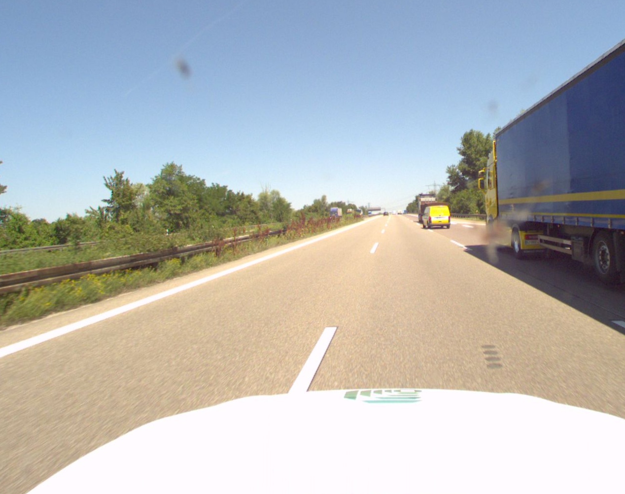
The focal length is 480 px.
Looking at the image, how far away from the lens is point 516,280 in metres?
9.30

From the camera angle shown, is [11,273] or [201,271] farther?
[201,271]

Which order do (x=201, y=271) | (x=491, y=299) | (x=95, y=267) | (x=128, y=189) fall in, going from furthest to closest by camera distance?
(x=128, y=189), (x=201, y=271), (x=95, y=267), (x=491, y=299)

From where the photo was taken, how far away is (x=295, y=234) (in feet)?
103

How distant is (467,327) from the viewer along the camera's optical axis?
6000 mm

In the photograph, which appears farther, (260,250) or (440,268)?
(260,250)

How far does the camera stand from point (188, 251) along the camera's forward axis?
14881 mm

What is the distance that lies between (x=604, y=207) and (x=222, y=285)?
26.2ft

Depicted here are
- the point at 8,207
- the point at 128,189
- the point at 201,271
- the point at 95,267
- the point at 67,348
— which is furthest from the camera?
the point at 128,189

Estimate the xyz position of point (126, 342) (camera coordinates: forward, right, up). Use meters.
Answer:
(6.42, -2.24, -1.14)

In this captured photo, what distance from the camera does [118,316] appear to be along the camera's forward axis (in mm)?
8273

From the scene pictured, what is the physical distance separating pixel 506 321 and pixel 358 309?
230 centimetres

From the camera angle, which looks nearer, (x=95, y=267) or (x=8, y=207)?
(x=95, y=267)

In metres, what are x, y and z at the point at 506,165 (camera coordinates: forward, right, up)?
(14.16, 6.11, 2.48)

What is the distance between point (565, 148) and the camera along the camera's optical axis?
926 cm

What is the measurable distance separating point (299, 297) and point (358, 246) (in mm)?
12988

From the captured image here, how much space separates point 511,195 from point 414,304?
8.10 metres

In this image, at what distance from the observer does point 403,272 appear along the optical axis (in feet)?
38.2

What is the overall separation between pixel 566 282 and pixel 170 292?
8.02m

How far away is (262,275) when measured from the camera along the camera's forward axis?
499 inches

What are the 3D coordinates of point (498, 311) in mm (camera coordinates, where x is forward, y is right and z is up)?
(6688, 2699, -921)

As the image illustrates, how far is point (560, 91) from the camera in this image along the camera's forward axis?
936 cm

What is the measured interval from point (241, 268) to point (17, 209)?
113 ft
